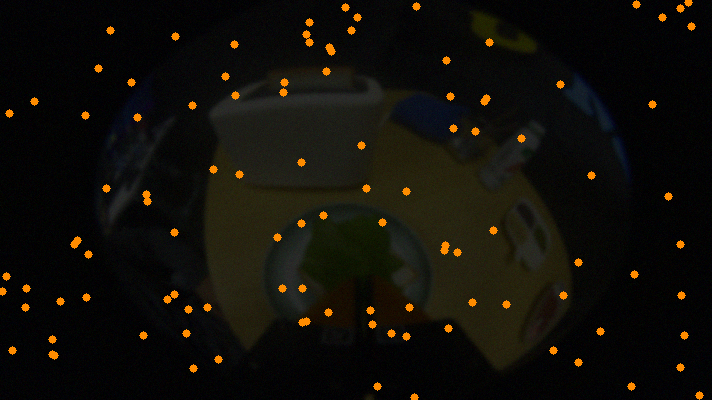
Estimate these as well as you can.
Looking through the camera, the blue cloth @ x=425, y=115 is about 0.367 m away.
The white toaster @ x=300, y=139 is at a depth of 0.186 m.
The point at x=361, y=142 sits 0.203 m from the camera.
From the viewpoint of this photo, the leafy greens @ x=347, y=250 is 0.161 m away.
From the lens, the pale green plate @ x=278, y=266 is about 0.201 m away.
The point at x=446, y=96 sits 0.588 m from the camera.
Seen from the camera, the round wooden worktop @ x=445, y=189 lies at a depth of 0.323 m.
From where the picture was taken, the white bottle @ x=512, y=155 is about 0.249 m away.
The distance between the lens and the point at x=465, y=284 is 0.226 m.
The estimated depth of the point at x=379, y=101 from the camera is 0.155 m.
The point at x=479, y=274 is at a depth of 0.237 m.
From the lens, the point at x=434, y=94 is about 0.647 m away.
